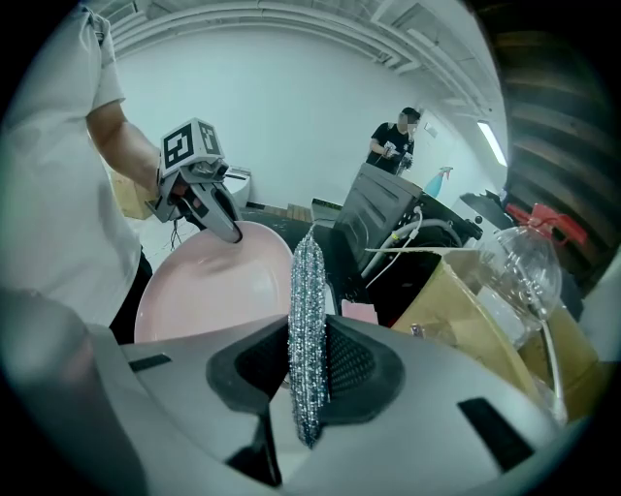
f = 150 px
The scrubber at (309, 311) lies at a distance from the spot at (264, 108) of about 218.4 cm.
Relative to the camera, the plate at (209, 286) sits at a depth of 19.0 cm.
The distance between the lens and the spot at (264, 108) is 136.8 cm.
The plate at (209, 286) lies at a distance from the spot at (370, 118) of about 232.2 cm.
